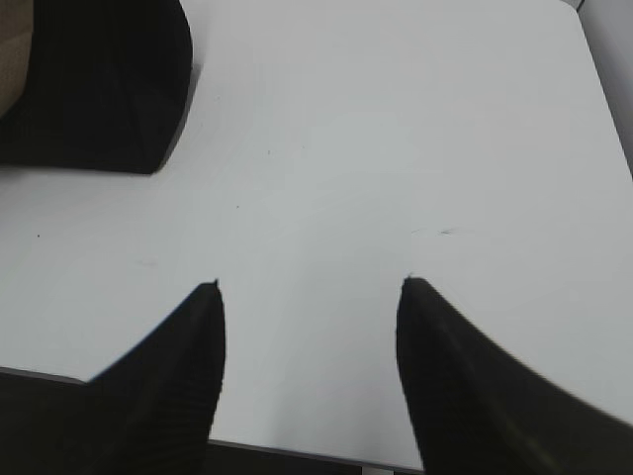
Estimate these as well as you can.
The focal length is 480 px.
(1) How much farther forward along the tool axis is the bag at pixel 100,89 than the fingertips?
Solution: roughly 10.3 in
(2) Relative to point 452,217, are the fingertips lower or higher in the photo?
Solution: lower
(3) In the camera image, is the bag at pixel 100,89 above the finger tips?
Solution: yes
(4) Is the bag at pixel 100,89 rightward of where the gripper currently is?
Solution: no
